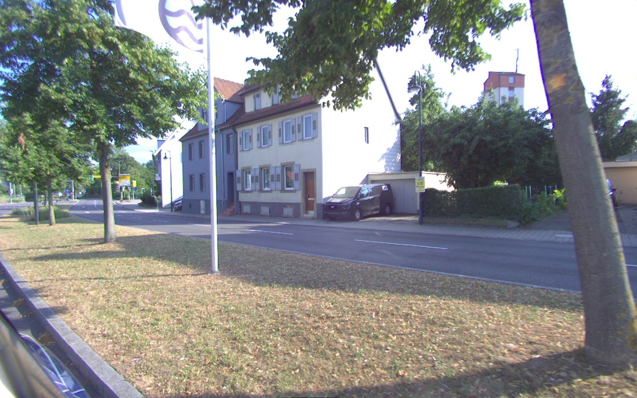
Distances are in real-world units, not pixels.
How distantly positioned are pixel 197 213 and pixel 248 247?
24.0m

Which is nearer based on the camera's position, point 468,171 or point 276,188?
point 468,171

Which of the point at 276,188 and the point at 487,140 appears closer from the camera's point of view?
the point at 487,140

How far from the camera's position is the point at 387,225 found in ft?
52.4

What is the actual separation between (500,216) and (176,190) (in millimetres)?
42085

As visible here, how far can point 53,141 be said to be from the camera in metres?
16.9

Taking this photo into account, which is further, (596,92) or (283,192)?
(283,192)

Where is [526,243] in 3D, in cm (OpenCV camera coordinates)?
(647, 134, 1006)

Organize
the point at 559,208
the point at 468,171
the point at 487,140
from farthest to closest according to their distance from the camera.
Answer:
the point at 559,208 > the point at 468,171 > the point at 487,140

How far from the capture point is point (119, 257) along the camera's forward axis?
7897 millimetres

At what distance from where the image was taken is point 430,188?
50.3ft

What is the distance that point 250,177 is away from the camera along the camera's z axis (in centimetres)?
2631

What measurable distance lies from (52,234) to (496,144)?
62.3 feet

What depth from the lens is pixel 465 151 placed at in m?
14.7

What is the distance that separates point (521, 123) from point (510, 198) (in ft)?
11.1

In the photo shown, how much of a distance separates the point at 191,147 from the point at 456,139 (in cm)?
2575

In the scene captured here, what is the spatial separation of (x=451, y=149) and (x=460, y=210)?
2614mm

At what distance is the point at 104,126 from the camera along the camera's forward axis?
8.84 meters

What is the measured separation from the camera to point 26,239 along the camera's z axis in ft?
40.8

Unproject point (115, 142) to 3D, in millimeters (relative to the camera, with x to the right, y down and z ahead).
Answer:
(-6191, -1685, 10362)

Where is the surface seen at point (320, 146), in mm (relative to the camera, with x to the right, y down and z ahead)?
(407, -2959, 19683)

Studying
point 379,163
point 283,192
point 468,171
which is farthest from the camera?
point 379,163

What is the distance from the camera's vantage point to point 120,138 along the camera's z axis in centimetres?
1005
